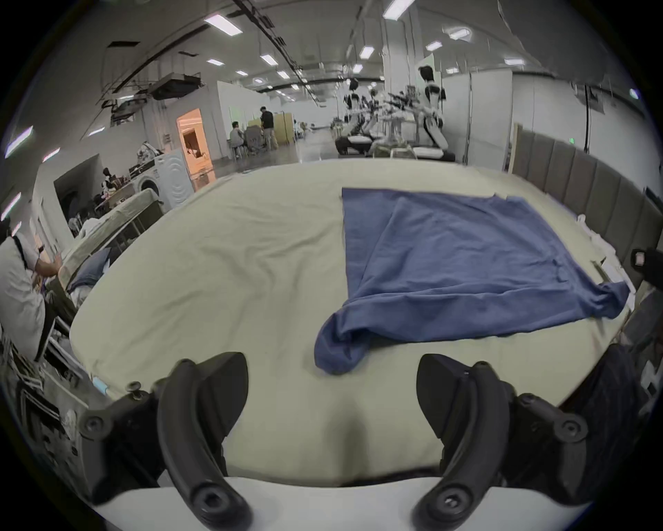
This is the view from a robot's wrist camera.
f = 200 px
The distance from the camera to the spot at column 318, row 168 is 784 millimetres.
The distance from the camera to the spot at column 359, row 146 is 3293 millimetres.
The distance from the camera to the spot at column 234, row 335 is 198 millimetres.
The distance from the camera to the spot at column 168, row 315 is 221 millimetres.
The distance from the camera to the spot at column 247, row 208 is 493 millimetres.
